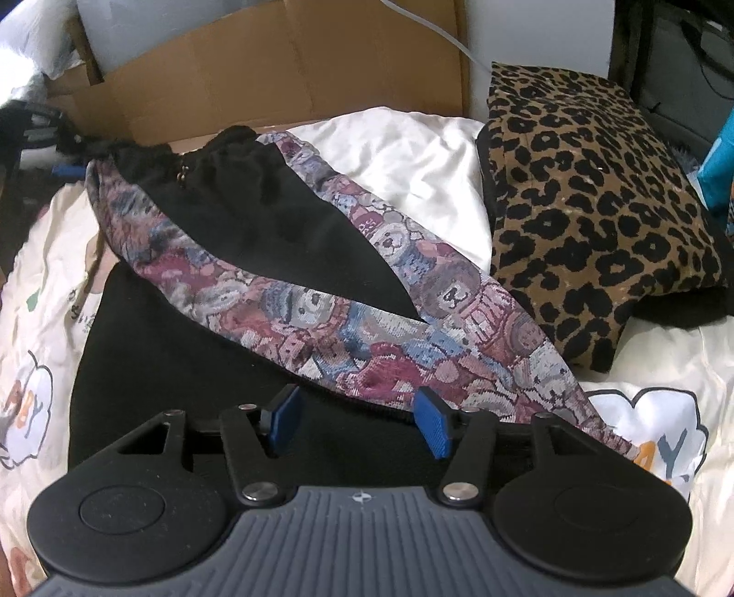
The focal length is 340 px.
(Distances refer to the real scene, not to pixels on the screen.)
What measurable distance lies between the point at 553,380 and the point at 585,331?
0.124 feet

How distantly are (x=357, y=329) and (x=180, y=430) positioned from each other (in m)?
0.139

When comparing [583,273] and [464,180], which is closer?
[583,273]

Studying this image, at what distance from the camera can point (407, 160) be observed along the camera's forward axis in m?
0.329

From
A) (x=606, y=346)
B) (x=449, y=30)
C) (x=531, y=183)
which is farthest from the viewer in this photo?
(x=449, y=30)

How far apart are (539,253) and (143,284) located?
31.9 centimetres

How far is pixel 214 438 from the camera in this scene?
82 millimetres

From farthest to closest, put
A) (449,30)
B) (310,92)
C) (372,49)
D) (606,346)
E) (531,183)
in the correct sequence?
(310,92)
(372,49)
(449,30)
(531,183)
(606,346)

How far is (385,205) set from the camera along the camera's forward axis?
10.50 inches

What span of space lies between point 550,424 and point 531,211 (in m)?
0.167

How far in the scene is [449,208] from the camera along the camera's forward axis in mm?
277

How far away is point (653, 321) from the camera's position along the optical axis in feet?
0.615

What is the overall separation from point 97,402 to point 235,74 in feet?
1.718

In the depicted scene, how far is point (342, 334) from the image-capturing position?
0.205 m

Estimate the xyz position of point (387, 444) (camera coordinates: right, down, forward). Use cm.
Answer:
(1.3, 7.1, 17.7)

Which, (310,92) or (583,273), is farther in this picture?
(310,92)

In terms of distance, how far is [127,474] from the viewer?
0.052m

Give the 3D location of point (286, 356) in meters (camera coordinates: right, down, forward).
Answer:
(-0.047, 0.027, 0.206)

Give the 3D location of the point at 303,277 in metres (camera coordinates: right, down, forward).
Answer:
(-0.045, -0.026, 0.252)

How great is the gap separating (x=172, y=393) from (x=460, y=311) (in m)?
0.199

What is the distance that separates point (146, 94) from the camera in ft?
1.638

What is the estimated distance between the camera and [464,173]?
0.964 feet

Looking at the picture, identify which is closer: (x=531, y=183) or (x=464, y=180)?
(x=531, y=183)
